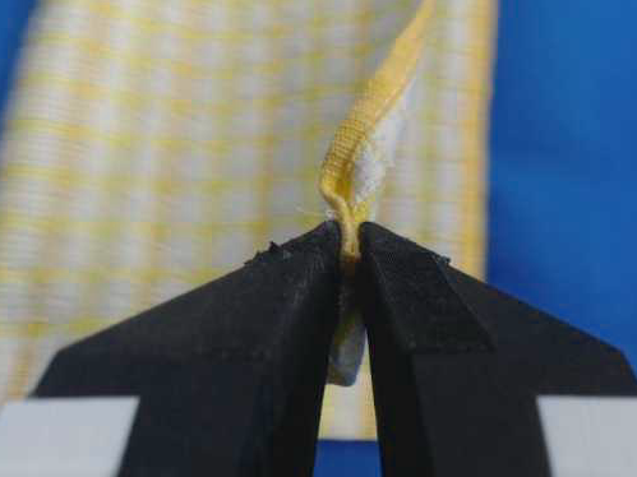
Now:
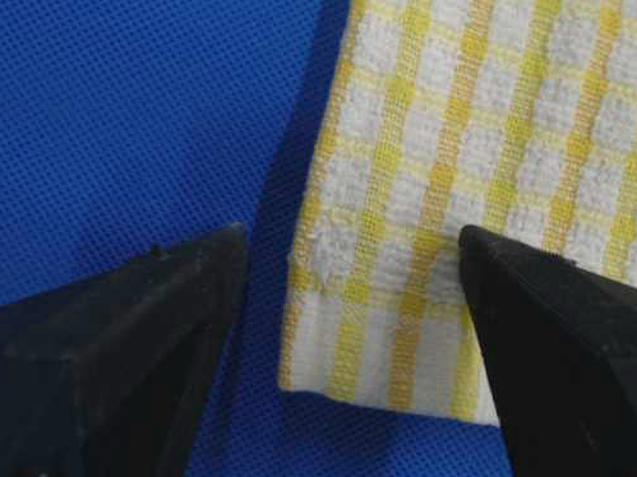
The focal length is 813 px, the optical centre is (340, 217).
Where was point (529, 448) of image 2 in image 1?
on the gripper
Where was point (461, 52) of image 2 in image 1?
[114, 145]
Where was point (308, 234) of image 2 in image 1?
out of view
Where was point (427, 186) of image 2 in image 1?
[93, 239]
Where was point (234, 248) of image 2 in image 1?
on the gripper
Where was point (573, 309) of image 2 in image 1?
on the gripper
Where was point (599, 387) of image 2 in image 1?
on the gripper
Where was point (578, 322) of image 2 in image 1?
on the gripper
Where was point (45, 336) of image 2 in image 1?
on the gripper
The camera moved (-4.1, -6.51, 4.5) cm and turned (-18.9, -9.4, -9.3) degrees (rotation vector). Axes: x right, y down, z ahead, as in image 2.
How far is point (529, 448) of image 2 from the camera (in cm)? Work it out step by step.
Match in image 1: it moves with the camera, so can't triangulate
Depth by eye ≈ 12.7 cm
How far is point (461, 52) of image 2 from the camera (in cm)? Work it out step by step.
Match in image 1: (114, 145)
Lens distortion: small
Corrected for the turn = (114, 145) rotated by (18.9, 9.4, 9.3) degrees = (277, -165)
Disparity in y = -165 - 52 = -217 px
Pixels from centre = -165 - 217 = -382 px
Depth = (focal length · move down - pixels from centre · move ahead) / disparity = (813 · (-6.51) - (-382) · 4.5) / (-217) = (-5292.63 - (-1719)) / (-217) = -3573.63 / (-217) = 16.5 cm
